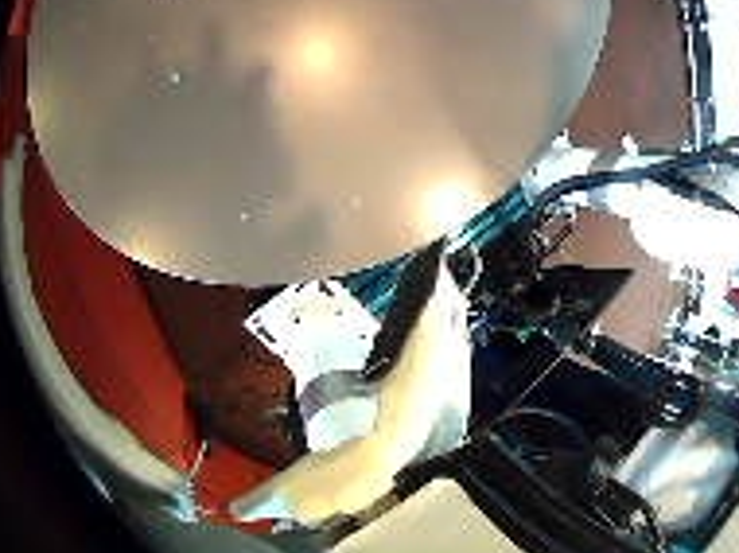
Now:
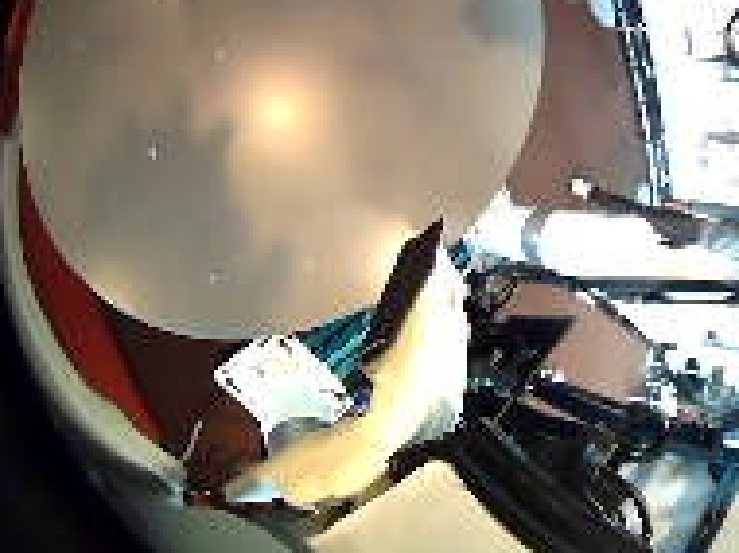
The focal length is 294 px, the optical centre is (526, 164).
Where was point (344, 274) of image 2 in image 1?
[397, 210]
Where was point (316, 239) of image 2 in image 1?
[367, 169]
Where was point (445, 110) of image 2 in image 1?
[513, 33]
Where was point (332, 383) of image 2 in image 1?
[374, 329]
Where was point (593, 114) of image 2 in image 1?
[642, 65]
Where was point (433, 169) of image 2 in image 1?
[499, 97]
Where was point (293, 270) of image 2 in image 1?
[339, 205]
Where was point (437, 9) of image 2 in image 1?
out of view
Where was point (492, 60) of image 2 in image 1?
out of view
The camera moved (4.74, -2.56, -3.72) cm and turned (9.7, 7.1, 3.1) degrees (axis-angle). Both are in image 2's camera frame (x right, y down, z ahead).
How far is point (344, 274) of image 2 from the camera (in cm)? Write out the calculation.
Match in image 1: (397, 210)
Lens distortion: too large to triangulate
Depth by eye ≈ 29.8 cm
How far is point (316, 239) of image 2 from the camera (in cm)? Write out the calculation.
Match in image 1: (367, 169)
Lens distortion: too large to triangulate
Depth by eye ≈ 27.7 cm
